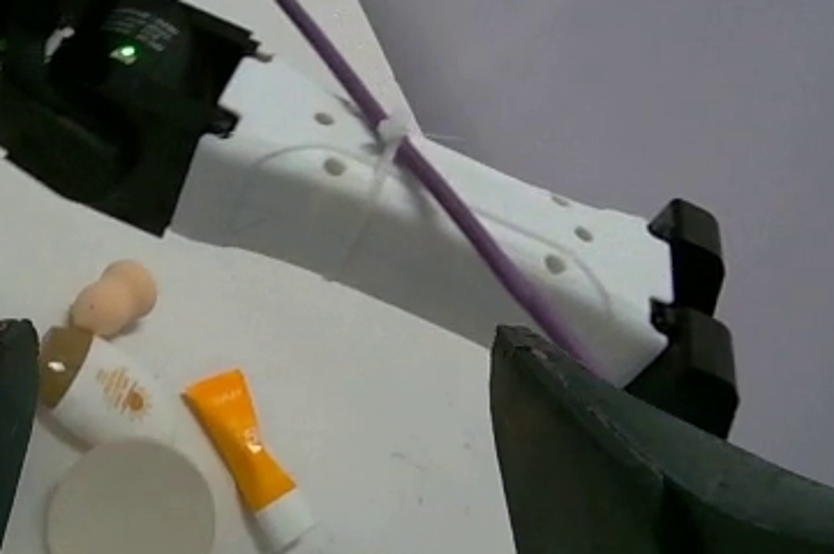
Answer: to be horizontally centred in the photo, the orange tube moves right.
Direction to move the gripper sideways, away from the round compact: right.
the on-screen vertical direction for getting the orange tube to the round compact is down
